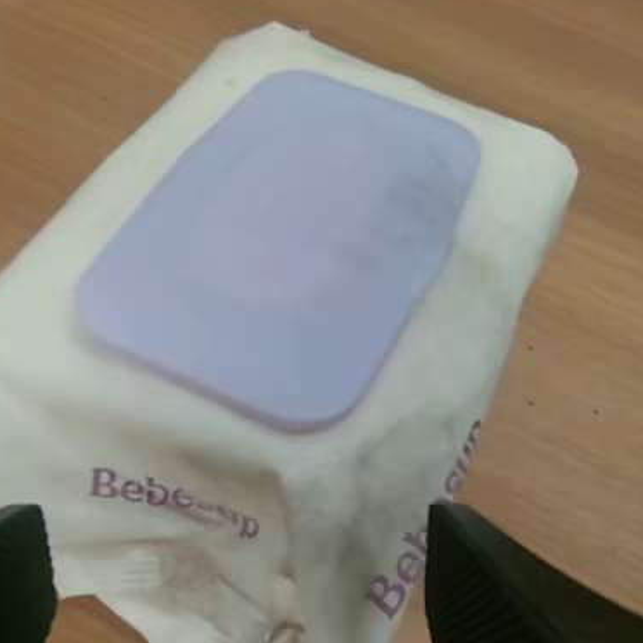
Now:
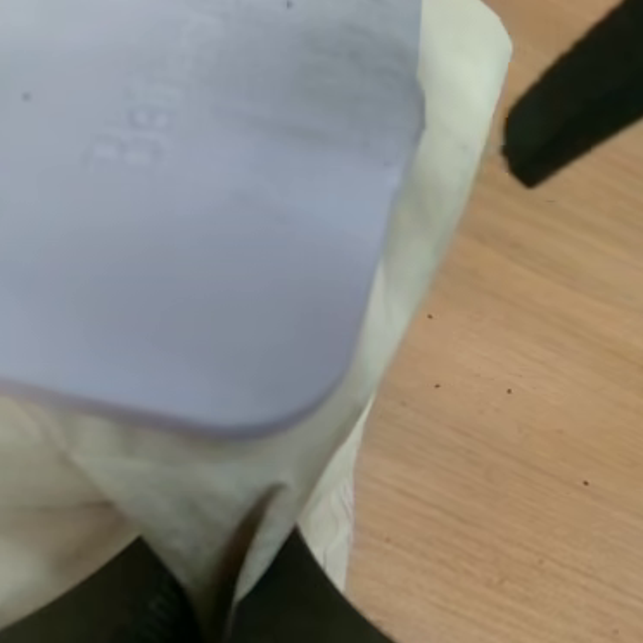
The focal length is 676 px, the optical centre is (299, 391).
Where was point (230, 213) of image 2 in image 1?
[357, 270]
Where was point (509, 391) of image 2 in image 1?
[596, 411]
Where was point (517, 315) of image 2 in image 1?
[611, 350]
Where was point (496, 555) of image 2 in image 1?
[571, 540]
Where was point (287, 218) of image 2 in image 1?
[393, 274]
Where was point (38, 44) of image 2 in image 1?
[245, 167]
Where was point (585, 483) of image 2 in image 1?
out of view
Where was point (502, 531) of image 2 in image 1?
[578, 521]
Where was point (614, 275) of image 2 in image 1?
out of view
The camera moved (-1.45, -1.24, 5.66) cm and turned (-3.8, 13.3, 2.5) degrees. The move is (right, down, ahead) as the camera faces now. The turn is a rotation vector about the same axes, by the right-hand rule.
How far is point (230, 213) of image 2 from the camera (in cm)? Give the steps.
In image 1: (357, 270)
Lens distortion: small
With the camera's turn undone = (357, 270) rotated by (3.8, -13.3, -2.5) degrees = (192, 223)
Disparity in x = 192 - 230 = -38 px
Pixels from centre = 192 - 299 = -107 px
Depth = (focal length × move right - pixels from centre × move ahead) / disparity = (676 × (-1.45) - (-107) × 5.66) / (-38) = (-980.2 - (-605.62)) / (-38) = -374.58 / (-38) = 9.9 cm
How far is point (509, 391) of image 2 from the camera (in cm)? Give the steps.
In image 1: (596, 411)
Lens distortion: small
With the camera's turn undone = (596, 411) rotated by (3.8, -13.3, -2.5) degrees = (423, 357)
Disparity in x = 423 - 509 = -86 px
Pixels from centre = 423 - 299 = 124 px
Depth = (focal length × move right - pixels from centre × move ahead) / disparity = (676 × (-1.45) - 124 × 5.66) / (-86) = (-980.2 - 701.84) / (-86) = -1682.04 / (-86) = 19.6 cm
